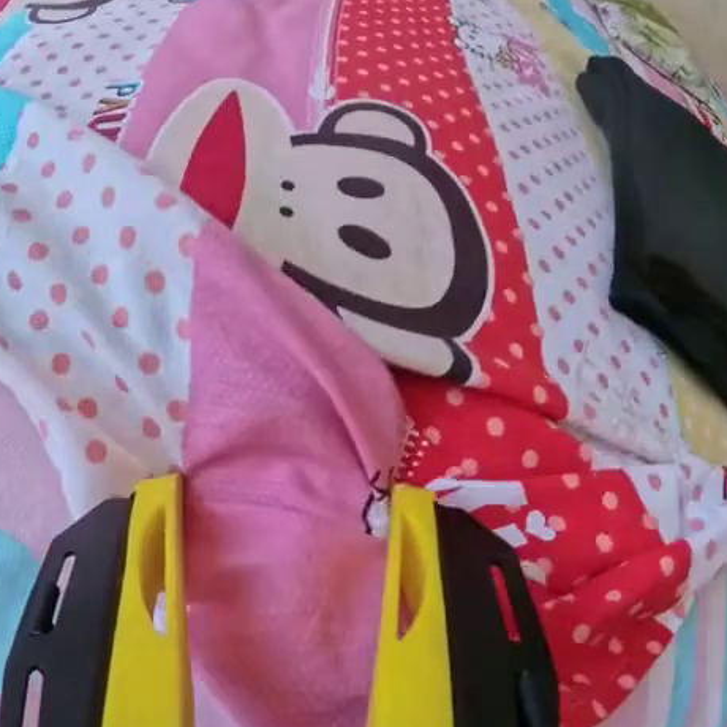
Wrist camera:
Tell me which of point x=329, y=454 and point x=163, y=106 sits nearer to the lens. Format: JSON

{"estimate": "point x=329, y=454"}

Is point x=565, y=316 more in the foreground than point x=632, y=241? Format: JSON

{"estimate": true}

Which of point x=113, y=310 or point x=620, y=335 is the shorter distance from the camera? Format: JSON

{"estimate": "point x=113, y=310"}

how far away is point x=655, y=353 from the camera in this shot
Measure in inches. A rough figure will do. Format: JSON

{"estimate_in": 10}

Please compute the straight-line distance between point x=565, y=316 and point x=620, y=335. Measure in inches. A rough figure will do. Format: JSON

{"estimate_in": 2}

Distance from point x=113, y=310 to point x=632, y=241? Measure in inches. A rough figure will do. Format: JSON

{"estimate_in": 12}

